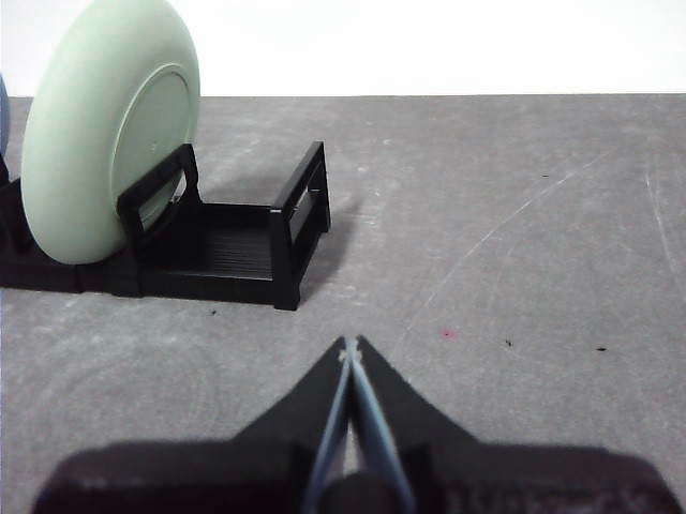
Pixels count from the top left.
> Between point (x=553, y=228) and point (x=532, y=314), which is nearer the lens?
Point (x=532, y=314).
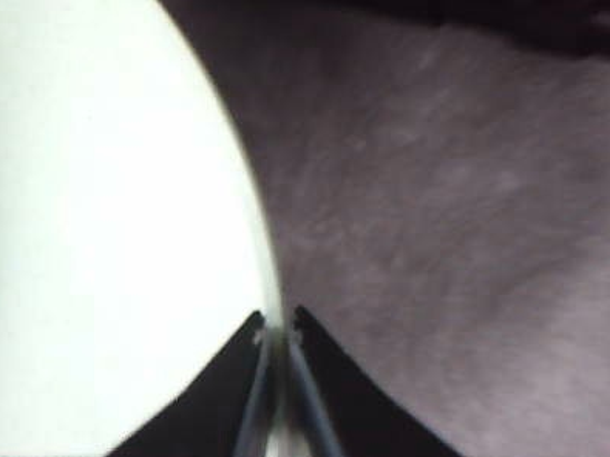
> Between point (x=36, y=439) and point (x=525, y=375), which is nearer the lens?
Point (x=36, y=439).
